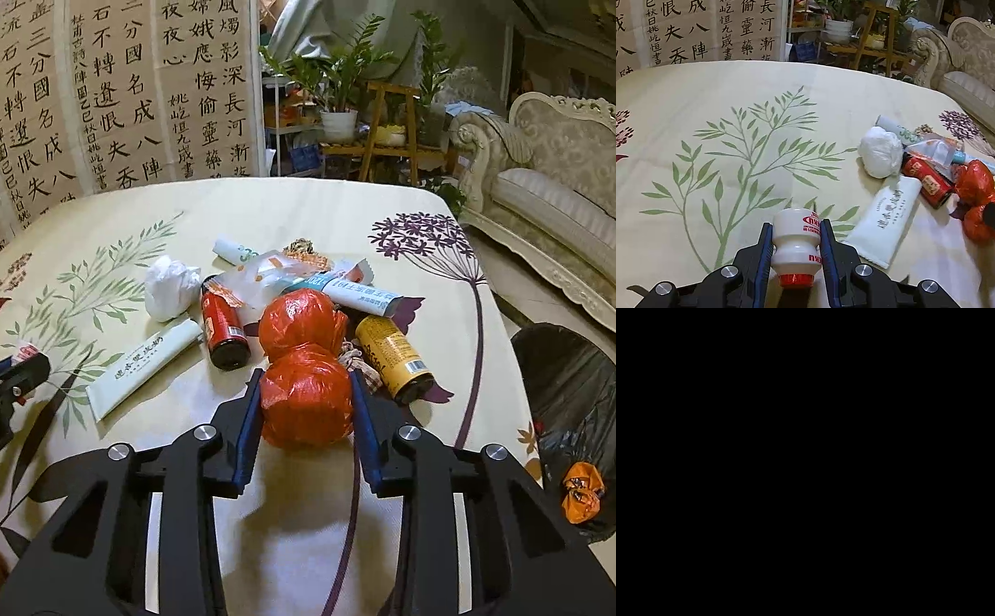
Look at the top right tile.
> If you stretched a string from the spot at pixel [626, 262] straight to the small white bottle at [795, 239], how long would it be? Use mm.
131 mm
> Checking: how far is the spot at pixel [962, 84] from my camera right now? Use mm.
1183 mm
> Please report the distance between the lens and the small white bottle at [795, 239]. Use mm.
101 mm
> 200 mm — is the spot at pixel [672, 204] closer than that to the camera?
yep
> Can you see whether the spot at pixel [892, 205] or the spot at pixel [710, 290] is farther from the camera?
the spot at pixel [892, 205]
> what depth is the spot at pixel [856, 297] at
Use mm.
64 mm
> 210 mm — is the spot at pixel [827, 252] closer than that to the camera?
yep
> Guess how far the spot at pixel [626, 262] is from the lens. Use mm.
107 mm
